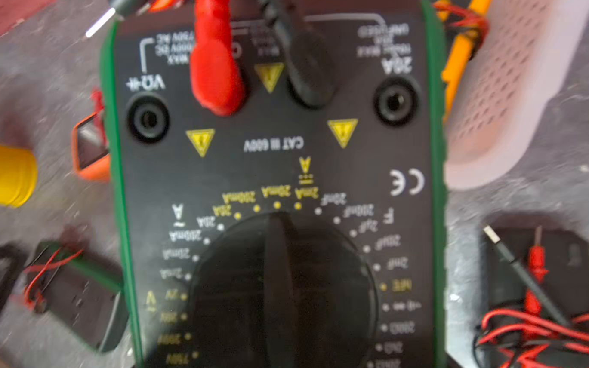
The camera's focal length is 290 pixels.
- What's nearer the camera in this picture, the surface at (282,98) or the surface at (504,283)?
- The surface at (282,98).
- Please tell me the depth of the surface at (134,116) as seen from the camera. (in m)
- Roughly 0.070 m.
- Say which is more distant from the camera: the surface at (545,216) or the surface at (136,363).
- The surface at (545,216).
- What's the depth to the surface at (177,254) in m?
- Roughly 0.069 m.
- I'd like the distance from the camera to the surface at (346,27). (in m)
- Roughly 0.068 m.
